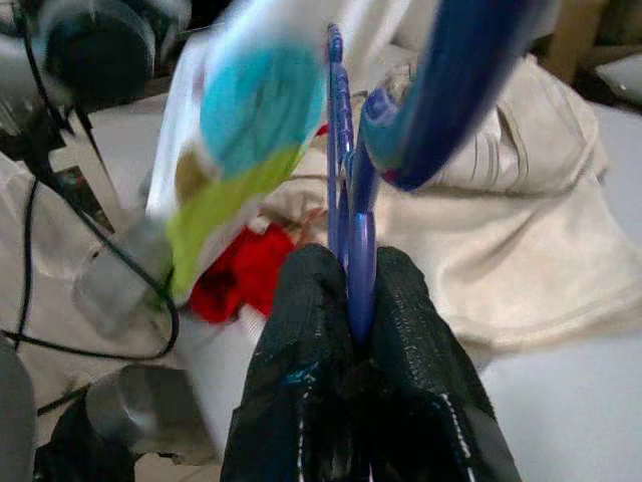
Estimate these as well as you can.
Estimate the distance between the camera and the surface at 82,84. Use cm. approx. 24.5 cm
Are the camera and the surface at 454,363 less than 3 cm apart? no
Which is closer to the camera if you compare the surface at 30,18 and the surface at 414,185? the surface at 414,185
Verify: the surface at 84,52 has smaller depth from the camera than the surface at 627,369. yes
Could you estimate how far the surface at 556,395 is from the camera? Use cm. approx. 28.8 cm
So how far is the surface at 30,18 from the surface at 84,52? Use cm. approx. 3.2 cm
